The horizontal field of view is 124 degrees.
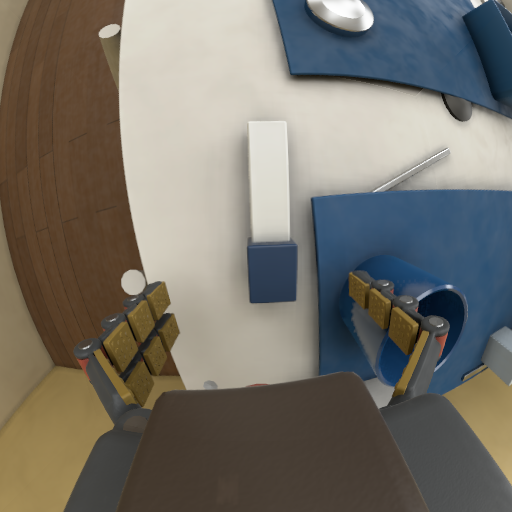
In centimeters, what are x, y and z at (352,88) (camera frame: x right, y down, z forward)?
(9.8, -17.0, 18.4)

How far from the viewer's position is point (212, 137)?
0.646 ft

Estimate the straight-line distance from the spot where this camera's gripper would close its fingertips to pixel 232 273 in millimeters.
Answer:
72

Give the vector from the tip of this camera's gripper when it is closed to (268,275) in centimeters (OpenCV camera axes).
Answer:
(0.7, -1.4, 2.1)

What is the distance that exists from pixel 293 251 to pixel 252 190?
0.058 meters

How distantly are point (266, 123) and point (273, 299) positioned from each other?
5.67 inches

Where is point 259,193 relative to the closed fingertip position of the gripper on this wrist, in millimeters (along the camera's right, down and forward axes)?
(0, -79, 17)

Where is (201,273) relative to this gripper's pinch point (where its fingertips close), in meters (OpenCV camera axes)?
(-0.058, -0.012, 0.065)

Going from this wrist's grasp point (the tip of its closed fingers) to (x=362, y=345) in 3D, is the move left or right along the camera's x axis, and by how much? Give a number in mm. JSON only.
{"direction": "right", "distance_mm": 80}

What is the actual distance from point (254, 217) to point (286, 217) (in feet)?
0.085

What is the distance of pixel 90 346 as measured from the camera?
8.1 cm

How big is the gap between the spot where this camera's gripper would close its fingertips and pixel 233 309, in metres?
0.085

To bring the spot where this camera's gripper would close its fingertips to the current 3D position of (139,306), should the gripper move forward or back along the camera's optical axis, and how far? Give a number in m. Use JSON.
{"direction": "back", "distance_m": 0.045}

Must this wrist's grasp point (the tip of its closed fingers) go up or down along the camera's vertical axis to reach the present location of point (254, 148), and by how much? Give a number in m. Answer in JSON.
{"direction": "up", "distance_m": 0.115}

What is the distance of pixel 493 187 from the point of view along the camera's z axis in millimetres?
208

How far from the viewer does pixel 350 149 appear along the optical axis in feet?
0.661

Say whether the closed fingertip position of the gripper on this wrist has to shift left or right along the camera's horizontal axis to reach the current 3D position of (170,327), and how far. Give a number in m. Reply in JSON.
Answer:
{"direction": "left", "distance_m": 0.064}

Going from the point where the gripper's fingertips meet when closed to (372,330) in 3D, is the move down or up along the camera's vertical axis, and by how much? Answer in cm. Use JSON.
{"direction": "down", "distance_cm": 2.3}

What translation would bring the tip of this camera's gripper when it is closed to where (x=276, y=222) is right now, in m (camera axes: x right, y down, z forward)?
(0.013, -0.057, 0.023)

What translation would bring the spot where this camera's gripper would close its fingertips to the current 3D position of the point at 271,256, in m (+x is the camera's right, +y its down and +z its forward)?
(0.009, -0.029, 0.017)
